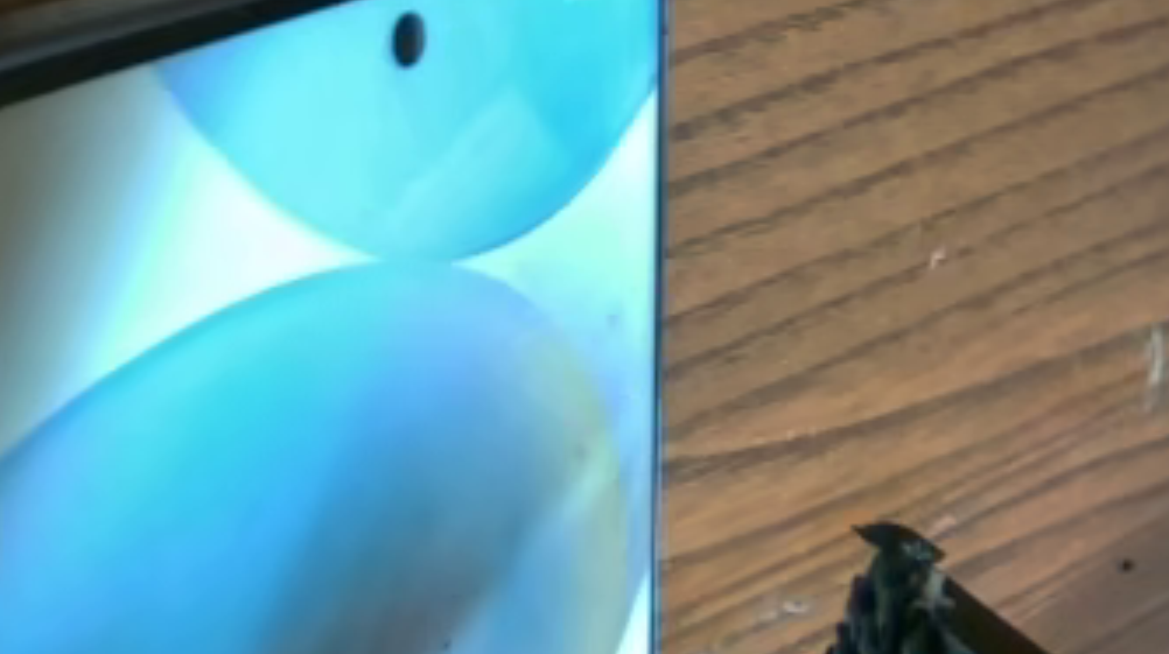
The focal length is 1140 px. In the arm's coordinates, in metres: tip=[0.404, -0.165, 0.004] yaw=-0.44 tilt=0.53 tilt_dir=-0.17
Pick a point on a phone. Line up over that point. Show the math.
Phone: pixel (208, 288)
Spot straight below the gripper: (426, 601)
Gap right in the image ≈ -0.017 m
Gap up in the image ≈ 0.032 m
Image right, in the arm's axes = (cos(yaw), sin(yaw)) = (cos(-0.44), sin(-0.44)) = (0.905, -0.426)
Image up, in the arm's axes = (-sin(yaw), cos(yaw)) = (0.426, 0.905)
Move = gap right × image right + gap up × image up = -0.017 × (0.905, -0.426) + 0.032 × (0.426, 0.905) = (-0.002, 0.036) m
Goal = tip + move = (0.404, -0.165) + (-0.002, 0.036) = (0.402, -0.129) m
Length of the move = √((-0.002)² + 0.036²) = 0.036 m
Lined up before the move (within 0.02 m)? 0.036 ≥ 0.02, so no
